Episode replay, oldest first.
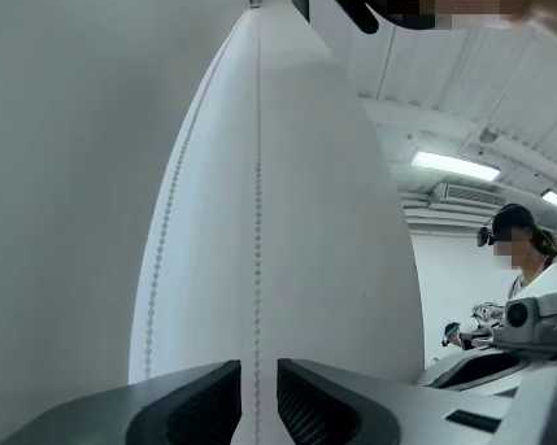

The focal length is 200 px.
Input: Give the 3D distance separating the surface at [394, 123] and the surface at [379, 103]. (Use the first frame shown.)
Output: roughly 0.23 metres
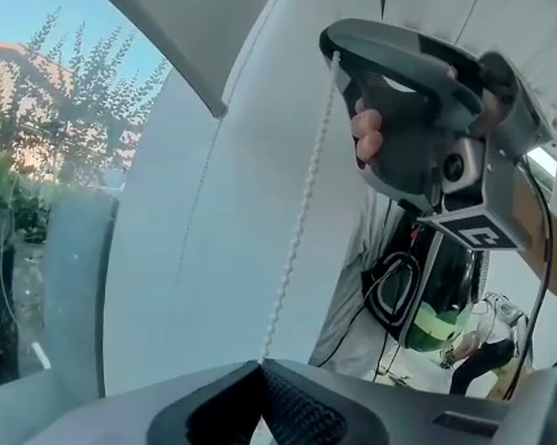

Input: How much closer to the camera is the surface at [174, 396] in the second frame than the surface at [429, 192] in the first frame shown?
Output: 2.35 metres
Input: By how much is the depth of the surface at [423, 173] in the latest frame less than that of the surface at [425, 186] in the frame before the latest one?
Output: 2.18 metres
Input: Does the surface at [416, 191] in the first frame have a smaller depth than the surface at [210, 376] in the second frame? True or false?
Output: false
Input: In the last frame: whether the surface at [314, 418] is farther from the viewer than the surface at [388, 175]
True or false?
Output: false
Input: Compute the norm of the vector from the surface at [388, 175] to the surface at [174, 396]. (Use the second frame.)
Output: roughly 0.19 metres
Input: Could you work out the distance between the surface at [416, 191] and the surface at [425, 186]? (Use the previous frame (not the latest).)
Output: roughly 0.14 metres
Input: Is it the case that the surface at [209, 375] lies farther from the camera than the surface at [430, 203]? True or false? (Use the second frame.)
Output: false
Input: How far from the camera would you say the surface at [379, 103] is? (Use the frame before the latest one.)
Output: roughly 1.47 metres
